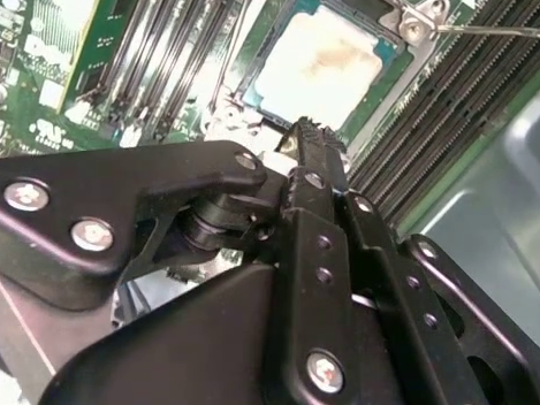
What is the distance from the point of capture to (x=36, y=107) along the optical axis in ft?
0.676

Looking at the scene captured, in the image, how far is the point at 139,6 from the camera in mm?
175

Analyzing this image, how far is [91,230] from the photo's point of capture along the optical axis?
7.0 cm

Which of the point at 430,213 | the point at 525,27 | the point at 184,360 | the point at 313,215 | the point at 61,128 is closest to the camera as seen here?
the point at 184,360

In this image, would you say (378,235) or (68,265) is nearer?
(68,265)

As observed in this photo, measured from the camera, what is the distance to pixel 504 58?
0.606 ft

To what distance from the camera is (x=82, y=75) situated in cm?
16.9

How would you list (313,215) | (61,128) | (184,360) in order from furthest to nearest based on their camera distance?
1. (61,128)
2. (313,215)
3. (184,360)

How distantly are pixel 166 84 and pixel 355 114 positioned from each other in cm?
8.4

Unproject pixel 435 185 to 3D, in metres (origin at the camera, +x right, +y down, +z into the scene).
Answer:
(0.082, -0.008, 0.225)

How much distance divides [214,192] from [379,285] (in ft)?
0.135

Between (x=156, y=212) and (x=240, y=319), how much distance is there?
0.102ft

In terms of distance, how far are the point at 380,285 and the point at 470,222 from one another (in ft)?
0.435

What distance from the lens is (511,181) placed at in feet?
0.637

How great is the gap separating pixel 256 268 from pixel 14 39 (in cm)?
16.7

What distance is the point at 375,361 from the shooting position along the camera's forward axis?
7.9 centimetres

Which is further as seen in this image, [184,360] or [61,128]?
[61,128]

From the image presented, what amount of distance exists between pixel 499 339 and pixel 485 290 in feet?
0.305

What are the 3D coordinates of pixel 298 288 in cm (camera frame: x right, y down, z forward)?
(0.5, 1.4, 7.6)

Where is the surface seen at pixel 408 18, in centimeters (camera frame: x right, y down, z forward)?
(5.5, -7.3, 17.6)

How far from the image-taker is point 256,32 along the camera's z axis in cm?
18.3

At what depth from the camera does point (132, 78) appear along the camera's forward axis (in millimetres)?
194

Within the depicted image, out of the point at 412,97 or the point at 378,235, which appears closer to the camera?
the point at 378,235
